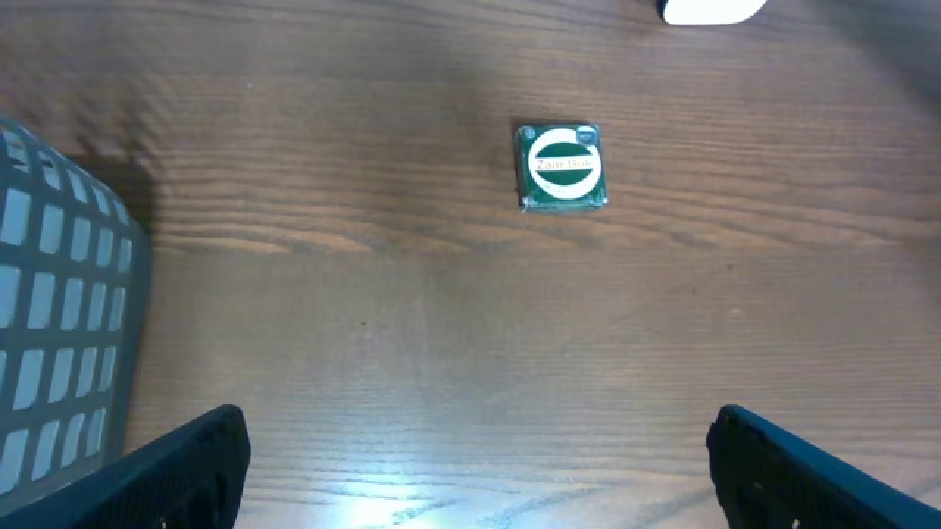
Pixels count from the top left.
the green packet L-R distance from jaws: right: 65 millimeters
